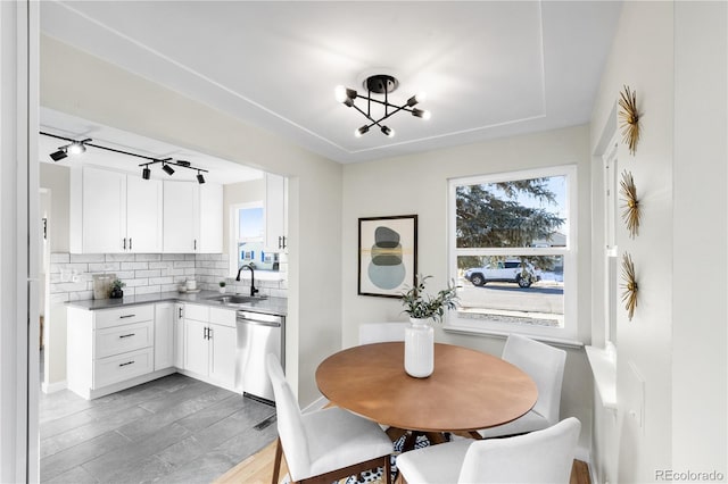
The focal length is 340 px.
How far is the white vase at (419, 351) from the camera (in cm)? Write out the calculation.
Edge pixels: (419, 318), (419, 378)
Physical size ≈ 33.4 cm
Apparent size = 378 − 318 = 60 px
Depth = focal length × physical size ÷ apparent size = 340 × 33.4 ÷ 60 = 189.3 cm
